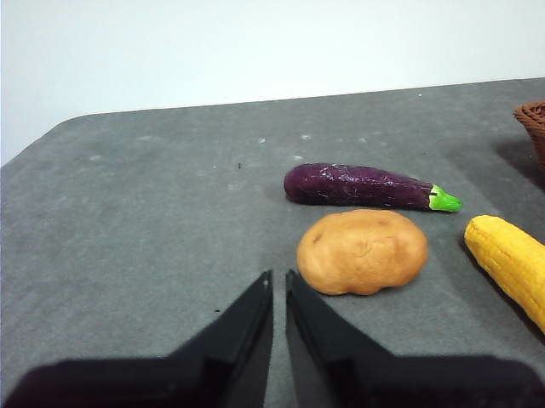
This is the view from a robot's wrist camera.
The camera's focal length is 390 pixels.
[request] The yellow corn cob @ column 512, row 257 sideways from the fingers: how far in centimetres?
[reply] Right 16.2 cm.
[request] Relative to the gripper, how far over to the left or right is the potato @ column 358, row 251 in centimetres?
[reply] Right 5.5 cm.
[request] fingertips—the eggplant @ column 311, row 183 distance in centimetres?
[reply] 26.2 cm.
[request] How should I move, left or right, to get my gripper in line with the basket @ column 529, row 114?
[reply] Right.
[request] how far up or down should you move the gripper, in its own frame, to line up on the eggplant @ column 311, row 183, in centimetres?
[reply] Down 4.4 cm.
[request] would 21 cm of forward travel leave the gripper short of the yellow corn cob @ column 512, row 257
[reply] No.
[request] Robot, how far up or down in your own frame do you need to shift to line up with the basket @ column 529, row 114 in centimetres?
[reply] Up 1.7 cm.
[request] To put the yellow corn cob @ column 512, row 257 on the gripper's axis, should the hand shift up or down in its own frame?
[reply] Down.
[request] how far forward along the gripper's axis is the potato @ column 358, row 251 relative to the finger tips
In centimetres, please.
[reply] 12.3 cm.
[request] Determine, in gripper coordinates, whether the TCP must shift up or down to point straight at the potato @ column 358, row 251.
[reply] Down.
